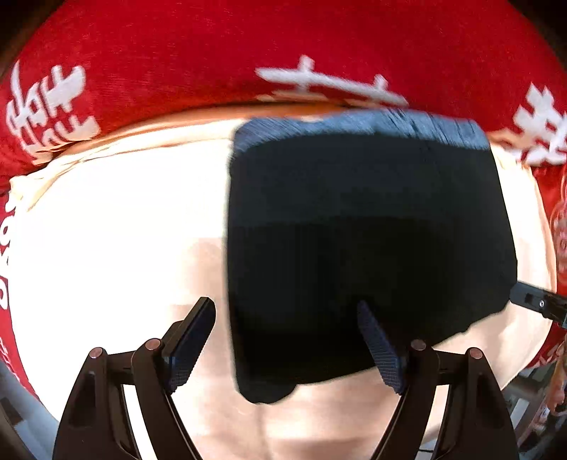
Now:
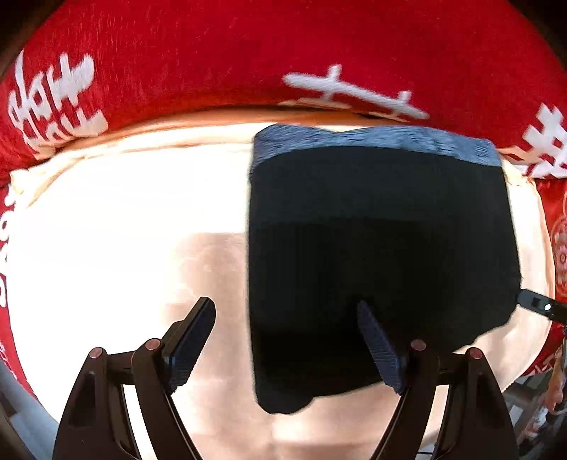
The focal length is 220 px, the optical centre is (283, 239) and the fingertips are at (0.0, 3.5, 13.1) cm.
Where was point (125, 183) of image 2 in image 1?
[116, 183]
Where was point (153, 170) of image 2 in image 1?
[142, 170]
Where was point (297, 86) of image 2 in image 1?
[271, 80]
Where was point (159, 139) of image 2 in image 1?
[147, 141]
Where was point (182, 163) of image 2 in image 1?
[170, 163]
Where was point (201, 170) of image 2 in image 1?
[186, 168]
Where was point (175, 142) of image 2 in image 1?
[162, 142]
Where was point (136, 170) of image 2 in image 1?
[127, 170]
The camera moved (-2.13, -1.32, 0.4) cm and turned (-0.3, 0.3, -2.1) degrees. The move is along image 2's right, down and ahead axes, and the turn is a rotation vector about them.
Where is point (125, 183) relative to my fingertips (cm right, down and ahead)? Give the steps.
Same point in image 1: (116, 183)
Lens distortion: too large to triangulate
Depth by eye: about 20.9 cm
Right of the camera: about -19.3 cm
Down from the camera: about -6.8 cm
Offset = (right, down, depth) - fingertips = (-19.3, -6.8, 20.9) - (0.0, 3.5, 13.1) = (-19.3, -10.3, 7.8) cm
Between the fingers? no
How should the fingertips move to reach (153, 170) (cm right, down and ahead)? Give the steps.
Same point in image 1: (142, 170)
Lens distortion: too large to triangulate
Depth by eye: about 21.6 cm
Right of the camera: about -15.4 cm
Down from the camera: about -8.1 cm
Offset = (right, down, depth) - fingertips = (-15.4, -8.1, 21.6) - (0.0, 3.5, 13.1) = (-15.4, -11.6, 8.5) cm
Between the fingers? no
